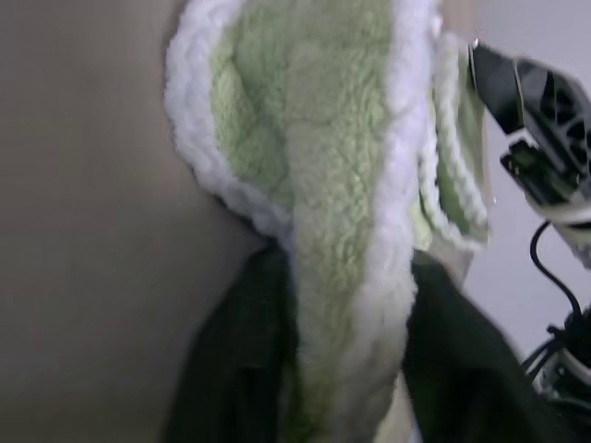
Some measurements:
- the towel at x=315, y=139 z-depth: 6.5 centimetres
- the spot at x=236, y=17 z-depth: 8.8 centimetres
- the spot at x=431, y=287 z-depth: 6.7 centimetres
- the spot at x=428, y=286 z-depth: 6.7 centimetres
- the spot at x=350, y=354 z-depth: 6.5 centimetres
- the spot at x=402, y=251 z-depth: 6.5 centimetres
